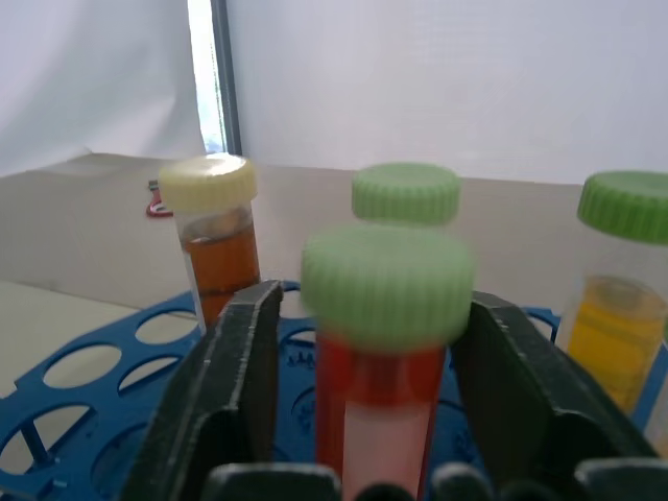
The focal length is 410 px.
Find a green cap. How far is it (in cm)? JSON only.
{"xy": [390, 287], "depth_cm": 6.9}
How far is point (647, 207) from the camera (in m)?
0.110
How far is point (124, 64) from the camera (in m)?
0.900
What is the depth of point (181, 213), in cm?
14.2
